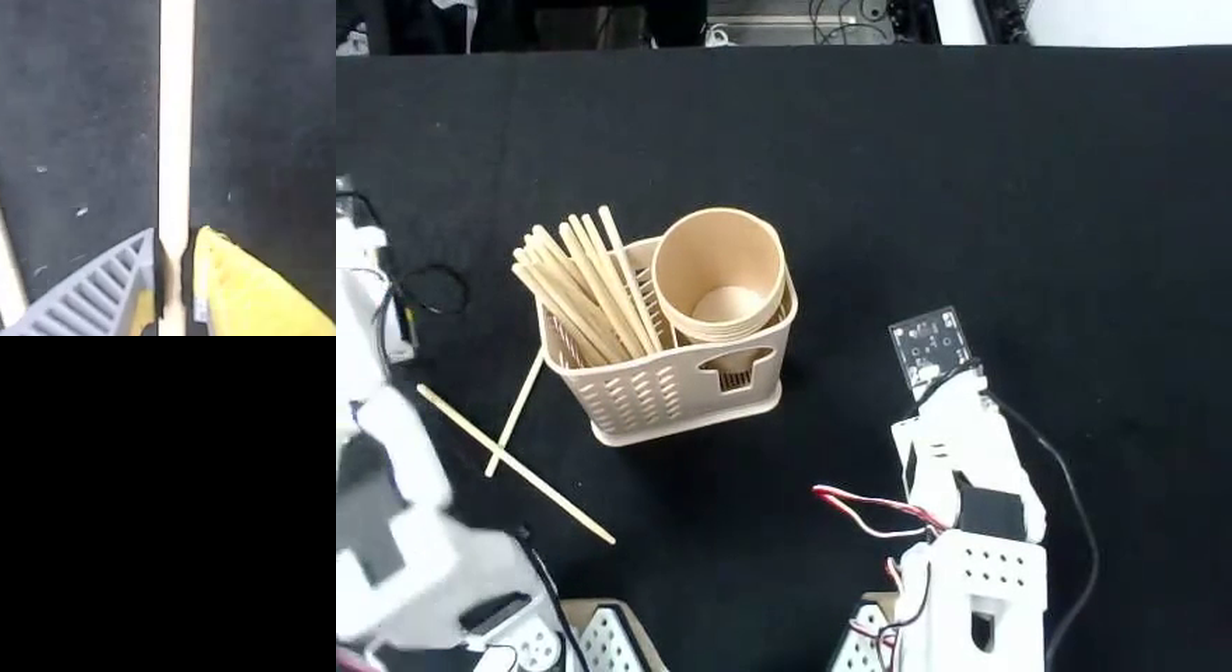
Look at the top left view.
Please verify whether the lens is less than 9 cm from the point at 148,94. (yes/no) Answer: No
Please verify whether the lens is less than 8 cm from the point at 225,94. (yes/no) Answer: No
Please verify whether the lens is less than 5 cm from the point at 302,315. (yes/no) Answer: No
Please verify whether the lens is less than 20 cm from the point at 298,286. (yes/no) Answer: Yes
